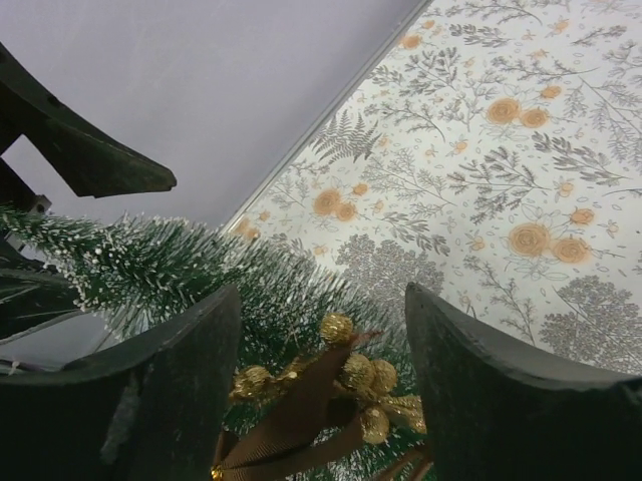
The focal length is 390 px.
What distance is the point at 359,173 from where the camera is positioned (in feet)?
1.90

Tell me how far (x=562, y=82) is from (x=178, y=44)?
50.6cm

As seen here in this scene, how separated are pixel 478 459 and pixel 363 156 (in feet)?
1.77

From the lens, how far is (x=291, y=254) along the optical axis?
58.3cm

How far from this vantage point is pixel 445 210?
485 mm

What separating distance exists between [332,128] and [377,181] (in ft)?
0.49

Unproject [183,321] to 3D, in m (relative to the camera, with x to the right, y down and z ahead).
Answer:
(-0.038, 0.020, 0.104)

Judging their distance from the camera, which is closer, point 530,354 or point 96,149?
point 530,354

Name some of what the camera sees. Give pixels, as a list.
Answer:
- bow [346,386]

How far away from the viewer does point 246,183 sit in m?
0.74

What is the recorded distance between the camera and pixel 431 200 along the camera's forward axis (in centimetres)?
50.0

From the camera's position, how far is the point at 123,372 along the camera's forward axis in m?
0.07

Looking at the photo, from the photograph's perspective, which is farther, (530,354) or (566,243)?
(566,243)

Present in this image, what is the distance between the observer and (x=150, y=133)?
0.59 metres

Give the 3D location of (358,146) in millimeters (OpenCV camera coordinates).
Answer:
(51, -150, 602)

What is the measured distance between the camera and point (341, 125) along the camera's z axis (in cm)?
63.8

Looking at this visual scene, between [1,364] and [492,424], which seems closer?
[492,424]

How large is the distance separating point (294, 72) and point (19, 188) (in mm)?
511
